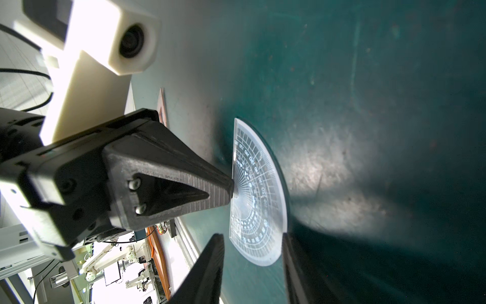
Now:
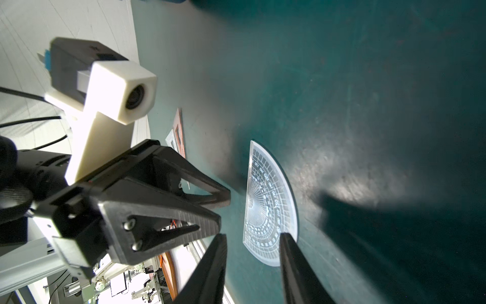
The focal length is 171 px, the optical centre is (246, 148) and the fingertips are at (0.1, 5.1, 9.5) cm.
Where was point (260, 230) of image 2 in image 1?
[247, 224]
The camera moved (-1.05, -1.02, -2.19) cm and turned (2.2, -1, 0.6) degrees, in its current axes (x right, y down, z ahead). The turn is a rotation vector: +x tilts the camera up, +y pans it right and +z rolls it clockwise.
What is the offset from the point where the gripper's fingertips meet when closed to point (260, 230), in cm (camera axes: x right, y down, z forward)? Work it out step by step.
Match in image 1: (247, 224)
Lens distortion: small
Corrected for the turn = (247, 224) rotated by (-2.2, 1, -0.6) degrees = (251, 232)
Parallax in x = 251 - 260 = -9 px, too small to triangulate
Depth by eye ~ 15.2 cm
Right of the camera ~ 1.3 cm
Down from the camera ~ 6.8 cm
From the fingertips = (right, down, depth) - fingertips = (1.3, 6.8, 15.2) - (0.1, 5.1, 9.5) = (1.2, 1.7, 5.7) cm
If I closed now, would that point be between the fingertips? no
